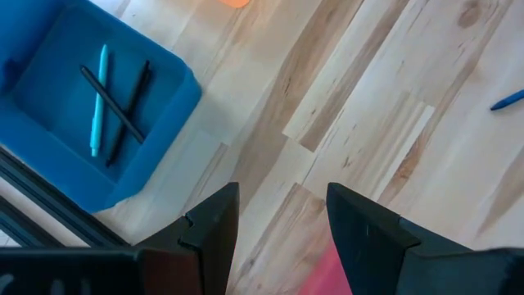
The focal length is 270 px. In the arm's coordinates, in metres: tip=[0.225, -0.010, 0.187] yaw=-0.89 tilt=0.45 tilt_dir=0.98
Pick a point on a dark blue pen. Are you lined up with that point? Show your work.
Dark blue pen: pixel (512, 101)
Where the gripper would land: (297, 180)
Offset right in the image ≈ 0.229 m
Offset up in the image ≈ 0.085 m
Image right, in the arm's axes = (cos(yaw), sin(yaw)) = (cos(-0.89), sin(-0.89)) = (0.629, -0.777)
Image up, in the arm's axes = (-sin(yaw), cos(yaw)) = (0.777, 0.629)
Move = offset right × image right + offset up × image up = 0.229 × (0.629, -0.777) + 0.085 × (0.777, 0.629) = (0.210, -0.124) m
Target = tip + move = (0.225, -0.010) + (0.210, -0.124) = (0.435, -0.134) m
Distance to move = √(0.210² + (-0.124)²) = 0.244 m
Lined up (within 0.02 m)? 0.244 ≥ 0.02, so no
